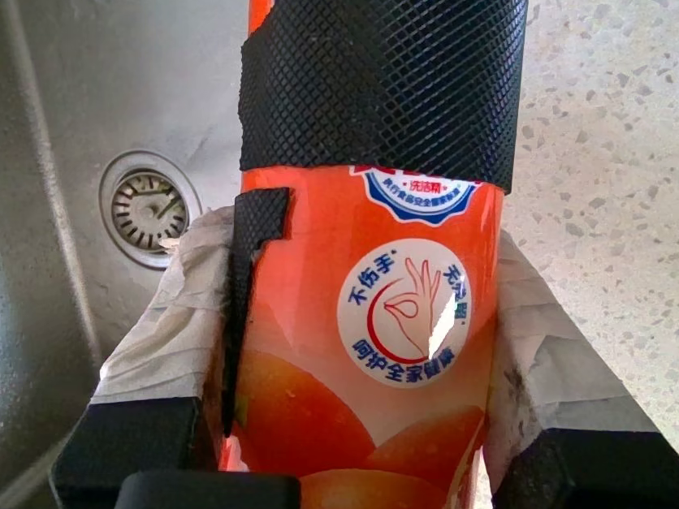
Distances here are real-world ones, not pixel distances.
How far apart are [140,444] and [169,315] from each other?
2.9 cm

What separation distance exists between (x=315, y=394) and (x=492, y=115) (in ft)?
0.203

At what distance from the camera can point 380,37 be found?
0.302ft

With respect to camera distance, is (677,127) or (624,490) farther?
(677,127)

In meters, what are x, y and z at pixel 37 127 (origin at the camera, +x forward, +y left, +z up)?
(0.482, 0.292, 0.123)

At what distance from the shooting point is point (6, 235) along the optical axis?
465 millimetres

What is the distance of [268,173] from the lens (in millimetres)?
102

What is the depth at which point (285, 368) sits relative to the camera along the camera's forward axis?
0.099 metres

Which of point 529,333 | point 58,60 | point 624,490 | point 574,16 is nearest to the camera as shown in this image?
point 624,490

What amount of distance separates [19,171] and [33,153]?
2.5 cm

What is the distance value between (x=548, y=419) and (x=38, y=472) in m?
0.574

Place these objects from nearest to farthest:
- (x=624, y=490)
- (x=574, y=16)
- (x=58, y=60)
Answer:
(x=624, y=490) < (x=574, y=16) < (x=58, y=60)

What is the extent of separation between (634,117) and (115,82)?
42.9 centimetres

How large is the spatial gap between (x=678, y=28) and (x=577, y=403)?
11.6 cm

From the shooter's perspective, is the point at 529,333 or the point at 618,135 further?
the point at 618,135

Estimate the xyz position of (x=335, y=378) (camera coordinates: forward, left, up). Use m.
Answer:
(0.097, 0.001, -0.023)

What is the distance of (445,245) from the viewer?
3.86 inches

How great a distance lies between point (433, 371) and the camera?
0.099 metres

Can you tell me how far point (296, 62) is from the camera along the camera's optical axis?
0.316 ft

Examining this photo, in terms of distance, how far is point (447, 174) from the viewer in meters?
0.097

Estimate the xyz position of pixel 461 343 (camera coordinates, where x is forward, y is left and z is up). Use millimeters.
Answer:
(102, -23, -17)

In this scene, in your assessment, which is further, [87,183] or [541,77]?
[87,183]

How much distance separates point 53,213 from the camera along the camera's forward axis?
510mm
